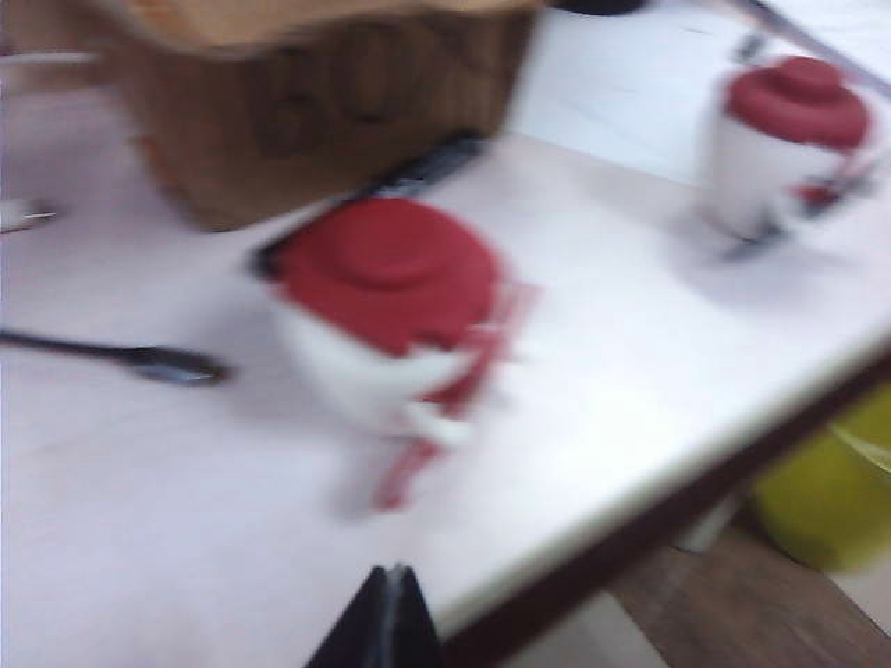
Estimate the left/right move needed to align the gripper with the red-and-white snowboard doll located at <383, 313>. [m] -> Left 0.011 m.
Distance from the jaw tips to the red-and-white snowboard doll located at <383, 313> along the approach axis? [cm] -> 8.0 cm.
